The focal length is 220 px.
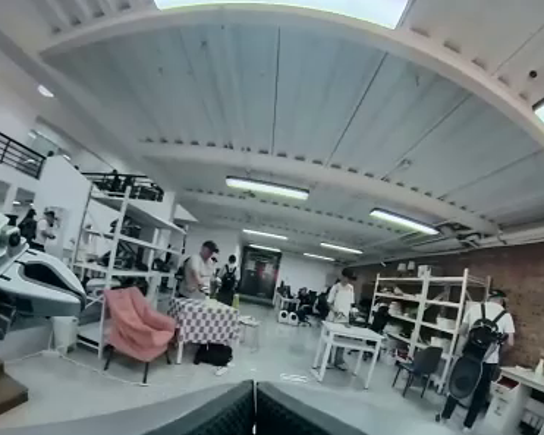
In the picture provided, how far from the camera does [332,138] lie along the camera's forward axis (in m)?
2.79

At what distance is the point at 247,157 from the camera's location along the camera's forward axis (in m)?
3.40

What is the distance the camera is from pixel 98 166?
820.0cm

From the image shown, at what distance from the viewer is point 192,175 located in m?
4.51

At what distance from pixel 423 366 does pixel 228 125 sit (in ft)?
14.28

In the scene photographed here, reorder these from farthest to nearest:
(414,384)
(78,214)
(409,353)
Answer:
(78,214), (409,353), (414,384)

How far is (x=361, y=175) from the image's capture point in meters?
3.38

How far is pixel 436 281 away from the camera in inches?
156.24

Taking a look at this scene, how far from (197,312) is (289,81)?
287.0 cm

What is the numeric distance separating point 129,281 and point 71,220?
18.022 ft

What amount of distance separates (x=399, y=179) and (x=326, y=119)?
158.9 cm

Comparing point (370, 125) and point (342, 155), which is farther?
point (342, 155)

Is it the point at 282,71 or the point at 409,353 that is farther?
the point at 409,353

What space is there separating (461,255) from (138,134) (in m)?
6.57

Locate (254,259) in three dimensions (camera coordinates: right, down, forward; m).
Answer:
(-0.539, 1.301, 6.733)

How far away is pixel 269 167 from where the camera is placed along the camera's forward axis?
337.9cm

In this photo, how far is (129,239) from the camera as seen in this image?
2609mm

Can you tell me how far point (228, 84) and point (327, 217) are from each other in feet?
13.15

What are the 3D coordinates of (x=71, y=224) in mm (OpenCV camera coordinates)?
(-6779, -134, 5978)

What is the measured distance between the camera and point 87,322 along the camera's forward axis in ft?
7.89

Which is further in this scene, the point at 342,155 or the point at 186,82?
the point at 342,155

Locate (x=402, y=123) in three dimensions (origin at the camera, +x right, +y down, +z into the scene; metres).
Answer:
(1.363, -1.042, 2.207)

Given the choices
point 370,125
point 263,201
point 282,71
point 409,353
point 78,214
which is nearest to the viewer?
point 282,71
